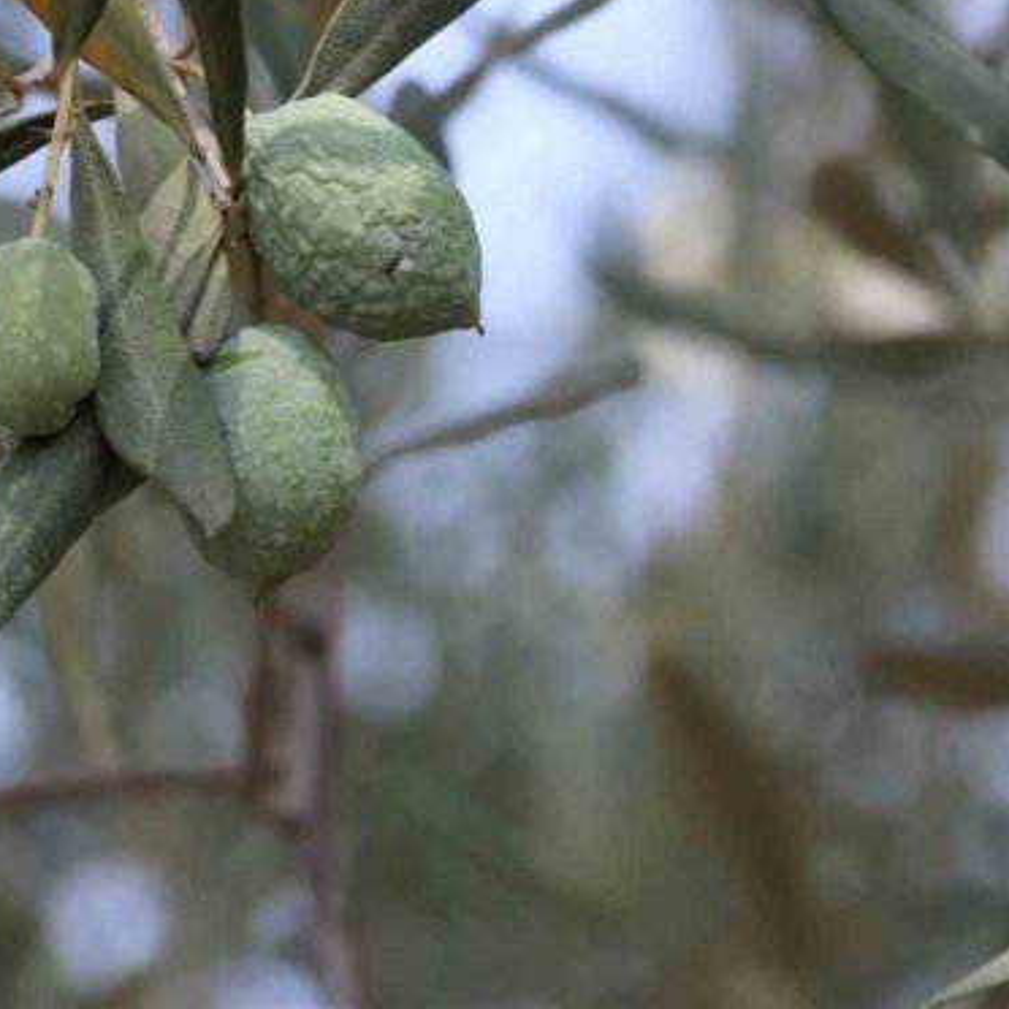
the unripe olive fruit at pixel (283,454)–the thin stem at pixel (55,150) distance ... 1.3 in
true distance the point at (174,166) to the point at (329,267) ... 0.9 in
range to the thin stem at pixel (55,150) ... 14.2 in
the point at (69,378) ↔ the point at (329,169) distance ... 1.1 in
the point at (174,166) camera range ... 14.7 in
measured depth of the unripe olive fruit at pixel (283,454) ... 13.9 in
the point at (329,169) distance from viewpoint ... 14.1 in
